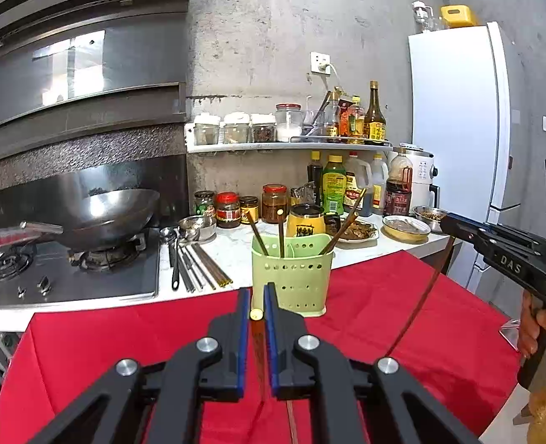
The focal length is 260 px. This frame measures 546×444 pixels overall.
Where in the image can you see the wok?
(108, 215)

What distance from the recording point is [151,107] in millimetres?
684

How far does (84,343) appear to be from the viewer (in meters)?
0.320

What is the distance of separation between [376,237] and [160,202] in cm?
71.7

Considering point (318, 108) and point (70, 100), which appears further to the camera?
point (318, 108)

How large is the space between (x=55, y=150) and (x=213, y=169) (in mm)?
585

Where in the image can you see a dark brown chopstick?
[259, 352]

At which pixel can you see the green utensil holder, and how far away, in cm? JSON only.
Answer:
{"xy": [295, 273], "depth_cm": 41.6}

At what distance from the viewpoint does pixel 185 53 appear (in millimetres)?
643

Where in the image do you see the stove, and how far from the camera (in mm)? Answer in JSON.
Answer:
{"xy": [88, 276], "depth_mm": 508}

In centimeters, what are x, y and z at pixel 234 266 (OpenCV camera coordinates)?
(-9.5, 11.0, 62.7)

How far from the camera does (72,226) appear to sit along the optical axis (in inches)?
22.78

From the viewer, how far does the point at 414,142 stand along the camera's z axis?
3.662 ft

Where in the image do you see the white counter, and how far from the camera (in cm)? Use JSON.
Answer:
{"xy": [237, 251], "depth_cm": 70.3}

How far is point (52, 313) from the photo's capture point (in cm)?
36.7

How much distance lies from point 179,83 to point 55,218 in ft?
1.816

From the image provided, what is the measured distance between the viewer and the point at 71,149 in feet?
2.090

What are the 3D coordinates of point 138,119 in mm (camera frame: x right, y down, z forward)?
(-410, -326, 675)

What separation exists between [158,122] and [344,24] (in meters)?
0.875

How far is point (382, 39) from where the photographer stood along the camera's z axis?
91.5cm

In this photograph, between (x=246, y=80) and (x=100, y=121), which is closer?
(x=100, y=121)

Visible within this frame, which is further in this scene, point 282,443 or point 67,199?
point 67,199
